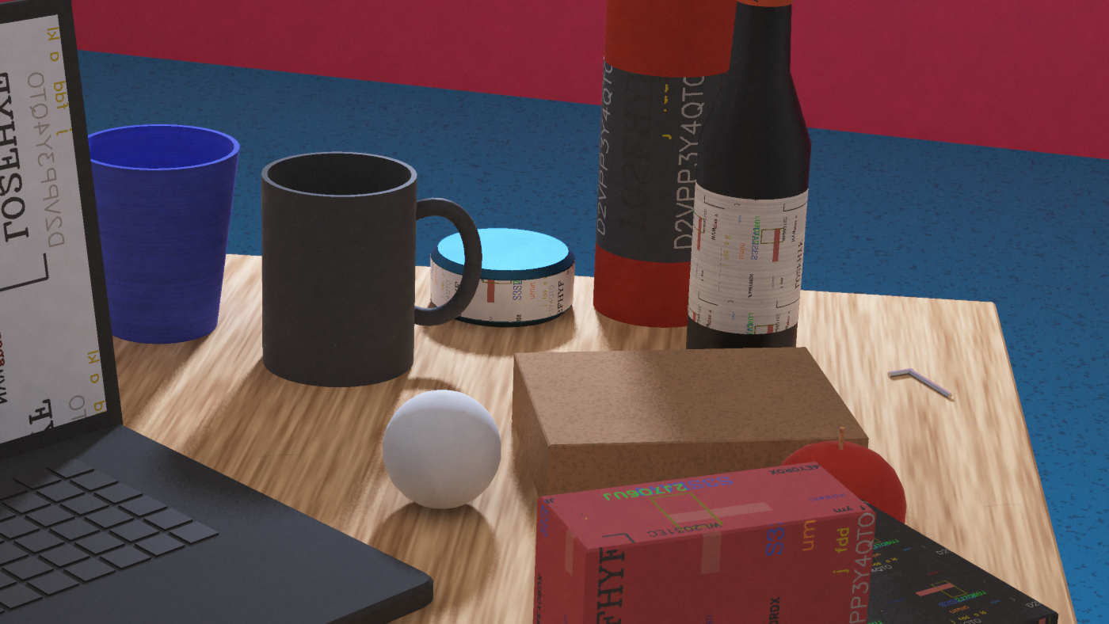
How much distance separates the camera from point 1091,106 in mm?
4400

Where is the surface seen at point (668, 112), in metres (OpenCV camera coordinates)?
(0.065, -0.113, 1.345)

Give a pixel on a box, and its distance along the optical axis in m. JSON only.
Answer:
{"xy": [668, 413], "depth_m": 1.166}

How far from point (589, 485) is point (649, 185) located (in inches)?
10.90

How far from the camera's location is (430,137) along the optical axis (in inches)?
173.06

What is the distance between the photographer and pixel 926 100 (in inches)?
176.29

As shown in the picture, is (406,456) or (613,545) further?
(406,456)

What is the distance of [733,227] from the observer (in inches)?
49.30

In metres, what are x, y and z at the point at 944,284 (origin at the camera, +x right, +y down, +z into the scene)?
(0.608, -0.043, 3.722)

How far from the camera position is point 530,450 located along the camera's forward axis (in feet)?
3.886

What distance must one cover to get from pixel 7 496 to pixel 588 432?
0.274 meters

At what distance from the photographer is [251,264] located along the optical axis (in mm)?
1468

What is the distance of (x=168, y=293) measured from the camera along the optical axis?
4.339 ft

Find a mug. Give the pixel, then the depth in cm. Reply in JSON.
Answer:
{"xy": [348, 268], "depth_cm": 126.3}

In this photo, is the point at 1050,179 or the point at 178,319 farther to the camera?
the point at 1050,179

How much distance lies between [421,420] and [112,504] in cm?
14.8

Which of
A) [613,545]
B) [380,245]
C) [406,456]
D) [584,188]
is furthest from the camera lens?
[584,188]

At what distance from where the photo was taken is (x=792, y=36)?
4506 millimetres

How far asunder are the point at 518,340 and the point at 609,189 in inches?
4.04
